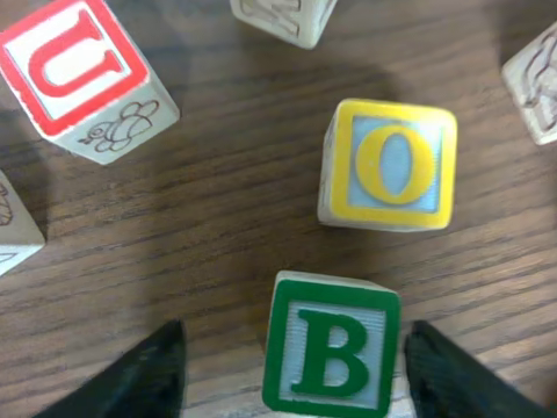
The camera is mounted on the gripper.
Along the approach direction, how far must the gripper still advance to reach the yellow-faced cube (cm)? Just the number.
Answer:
2.0
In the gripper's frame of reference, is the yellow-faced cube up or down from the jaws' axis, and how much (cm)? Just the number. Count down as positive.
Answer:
-4.7
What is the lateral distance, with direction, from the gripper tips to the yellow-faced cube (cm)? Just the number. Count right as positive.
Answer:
2.5
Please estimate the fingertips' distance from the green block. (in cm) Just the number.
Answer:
1.5
